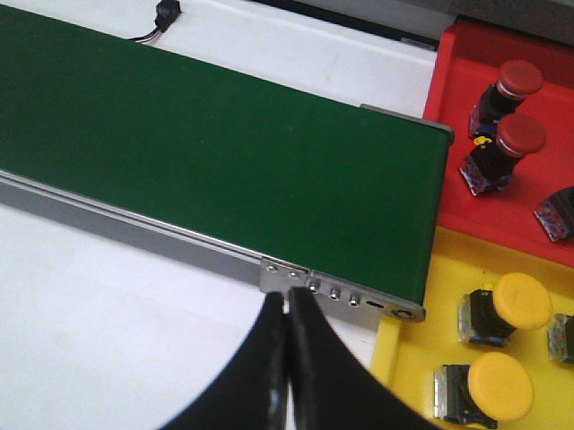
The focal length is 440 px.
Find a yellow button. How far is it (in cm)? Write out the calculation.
Pixel: (500, 389)
Edge pixels: (477, 404), (524, 369)
Size in pixels = √((524 - 477)² + (404 - 369)²) = 59 px
Actual size ≈ 3.6 cm
Depth = focal length · actual size / size in pixels = 440 · 3.6 / 59 = 26.8 cm
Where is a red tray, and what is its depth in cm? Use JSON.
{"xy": [473, 49], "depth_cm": 48.0}
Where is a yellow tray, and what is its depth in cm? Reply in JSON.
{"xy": [467, 263], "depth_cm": 37.4}
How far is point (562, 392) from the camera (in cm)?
33.1
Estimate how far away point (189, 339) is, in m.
0.34
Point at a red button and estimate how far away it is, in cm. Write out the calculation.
Pixel: (521, 76)
Edge pixels: (500, 77), (543, 77)
Size in pixels = 543 - 500 = 43 px
Actual size ≈ 3.5 cm
Depth = focal length · actual size / size in pixels = 440 · 3.5 / 43 = 35.8 cm
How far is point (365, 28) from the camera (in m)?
0.51
